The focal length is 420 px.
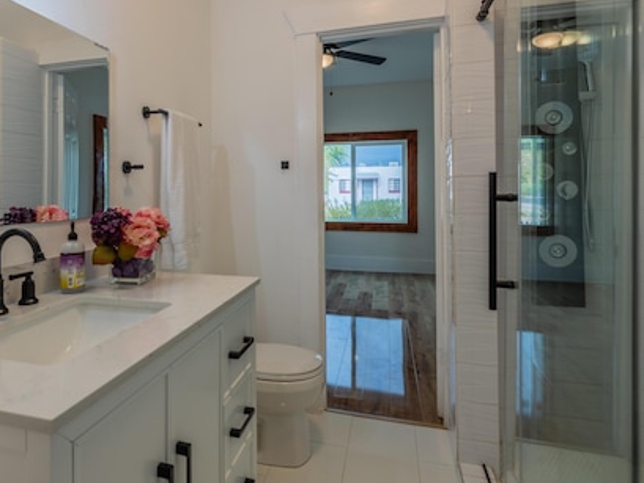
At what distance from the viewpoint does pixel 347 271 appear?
20.6ft

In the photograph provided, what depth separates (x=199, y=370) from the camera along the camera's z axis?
3.25ft

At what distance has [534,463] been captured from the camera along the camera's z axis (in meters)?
1.45

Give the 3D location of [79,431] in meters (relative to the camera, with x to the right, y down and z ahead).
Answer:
(-0.36, 0.28, 0.58)

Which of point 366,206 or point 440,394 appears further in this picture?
point 366,206

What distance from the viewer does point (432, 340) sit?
358 centimetres

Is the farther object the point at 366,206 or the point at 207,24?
the point at 366,206

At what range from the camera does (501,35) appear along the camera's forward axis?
190 centimetres

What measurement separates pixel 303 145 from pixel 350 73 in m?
3.37

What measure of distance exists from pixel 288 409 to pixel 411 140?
4.84m

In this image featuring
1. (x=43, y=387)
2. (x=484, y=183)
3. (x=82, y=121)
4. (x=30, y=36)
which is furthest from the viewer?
(x=484, y=183)

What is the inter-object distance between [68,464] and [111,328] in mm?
577

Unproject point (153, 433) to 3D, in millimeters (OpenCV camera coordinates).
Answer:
(-333, 376, 791)

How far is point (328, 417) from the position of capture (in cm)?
231

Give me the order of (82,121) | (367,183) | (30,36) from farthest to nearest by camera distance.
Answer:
(367,183)
(82,121)
(30,36)

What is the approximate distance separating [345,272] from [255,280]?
4.83 meters

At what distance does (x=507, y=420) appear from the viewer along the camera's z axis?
1.78 m

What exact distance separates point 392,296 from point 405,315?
2.24 ft

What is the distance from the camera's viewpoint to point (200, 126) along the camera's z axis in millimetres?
2098

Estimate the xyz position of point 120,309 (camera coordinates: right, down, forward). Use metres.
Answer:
(-0.57, 0.19, 1.11)

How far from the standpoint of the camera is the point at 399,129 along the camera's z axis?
234 inches

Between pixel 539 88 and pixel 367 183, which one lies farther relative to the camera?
pixel 367 183

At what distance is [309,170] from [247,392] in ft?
4.18
